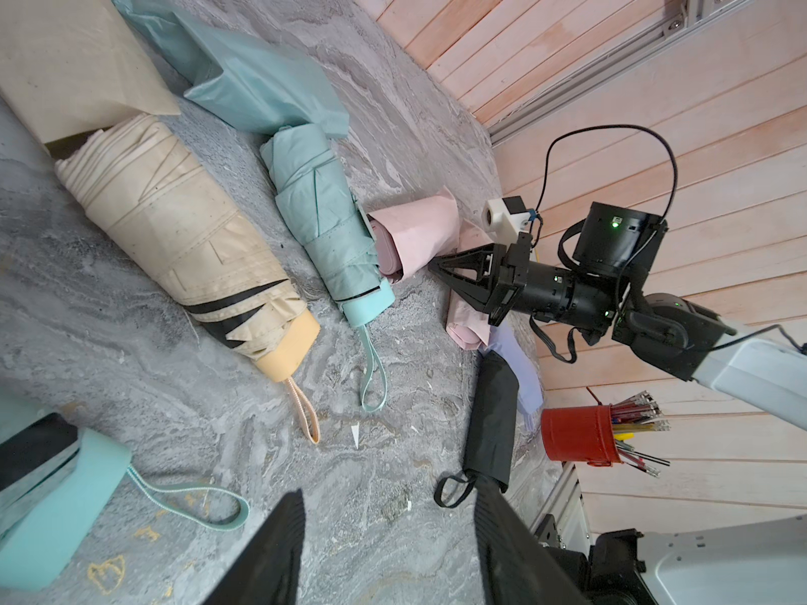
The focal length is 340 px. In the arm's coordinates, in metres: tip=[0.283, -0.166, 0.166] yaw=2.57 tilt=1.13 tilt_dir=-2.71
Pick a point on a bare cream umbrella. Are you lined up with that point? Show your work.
Bare cream umbrella: pixel (142, 185)
Spot straight below the gripper: (185, 482)
Offset right in the image ≈ -0.062 m
Offset up in the image ≈ 0.126 m
Image right, in the arm's axes = (cos(yaw), sin(yaw)) = (cos(2.57), sin(2.57)) = (-0.841, 0.541)
Image up, in the arm's axes = (-sin(yaw), cos(yaw)) = (-0.541, -0.841)
Move = offset right × image right + offset up × image up = -0.062 × (-0.841, 0.541) + 0.126 × (-0.541, -0.841) = (-0.016, -0.140) m
Goal = tip + move = (0.283, -0.166) + (-0.016, -0.140) = (0.267, -0.306) m
Distance to move = √((-0.016)² + (-0.140)²) = 0.141 m
Lined up (within 0.02 m)? 0.141 ≥ 0.02, so no
